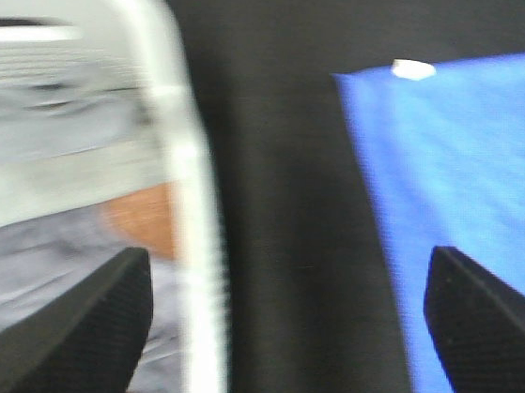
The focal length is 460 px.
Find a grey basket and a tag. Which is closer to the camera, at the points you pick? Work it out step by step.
Grey basket: at (188, 170), depth ~ 27.4 cm
Tag: at (413, 69), depth ~ 44.3 cm
Comparison: 27.4 < 44.3
Closer: grey basket
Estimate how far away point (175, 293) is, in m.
0.36
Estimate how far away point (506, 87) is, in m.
0.44
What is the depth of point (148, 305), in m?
0.12
